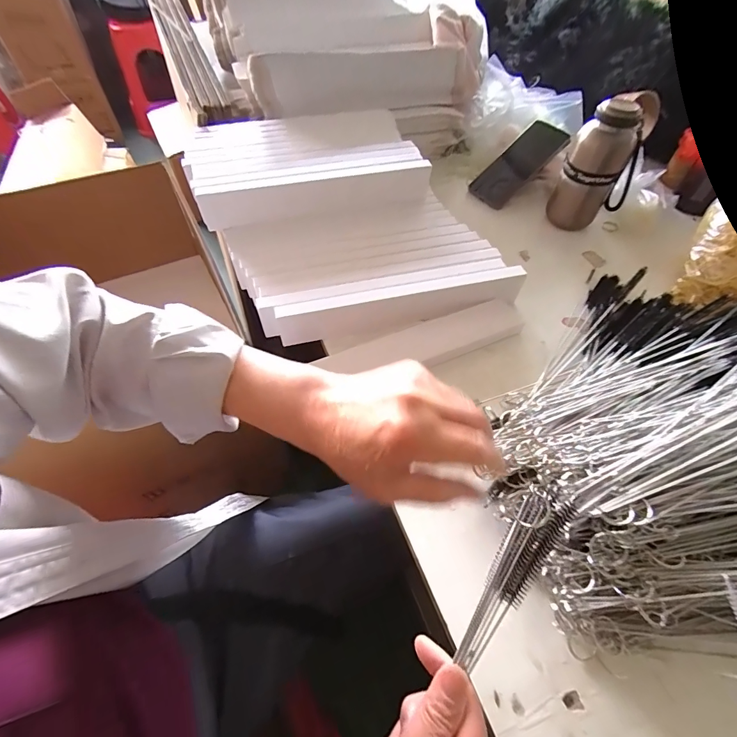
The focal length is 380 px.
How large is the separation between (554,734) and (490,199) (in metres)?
0.656

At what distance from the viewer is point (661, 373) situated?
0.367 meters

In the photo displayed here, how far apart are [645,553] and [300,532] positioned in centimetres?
35.3

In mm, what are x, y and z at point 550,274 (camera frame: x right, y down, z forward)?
(262, -136, 542)

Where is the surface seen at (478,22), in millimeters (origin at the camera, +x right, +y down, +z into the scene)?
(198, -622, 676)

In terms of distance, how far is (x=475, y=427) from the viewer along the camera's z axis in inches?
9.14

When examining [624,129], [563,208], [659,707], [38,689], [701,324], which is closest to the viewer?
[38,689]

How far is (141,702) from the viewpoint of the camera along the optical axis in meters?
0.240

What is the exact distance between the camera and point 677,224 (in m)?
0.546

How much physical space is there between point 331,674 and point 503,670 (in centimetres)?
40.0

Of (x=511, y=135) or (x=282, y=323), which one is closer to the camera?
(x=282, y=323)

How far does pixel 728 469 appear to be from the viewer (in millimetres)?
288

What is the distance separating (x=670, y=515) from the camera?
0.284 meters

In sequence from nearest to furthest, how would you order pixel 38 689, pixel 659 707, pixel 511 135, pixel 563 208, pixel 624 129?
1. pixel 38 689
2. pixel 659 707
3. pixel 624 129
4. pixel 563 208
5. pixel 511 135

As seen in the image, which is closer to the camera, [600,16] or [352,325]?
[352,325]

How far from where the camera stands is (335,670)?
57.0 cm

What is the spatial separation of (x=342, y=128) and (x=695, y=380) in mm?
574

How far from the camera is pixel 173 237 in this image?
95.9cm

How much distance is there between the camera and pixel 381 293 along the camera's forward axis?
0.443 m

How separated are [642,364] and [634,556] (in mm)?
194

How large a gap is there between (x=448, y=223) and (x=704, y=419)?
1.172 feet

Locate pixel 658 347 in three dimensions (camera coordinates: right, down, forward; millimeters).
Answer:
(304, -22, 395)

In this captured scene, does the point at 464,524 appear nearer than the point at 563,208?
Yes
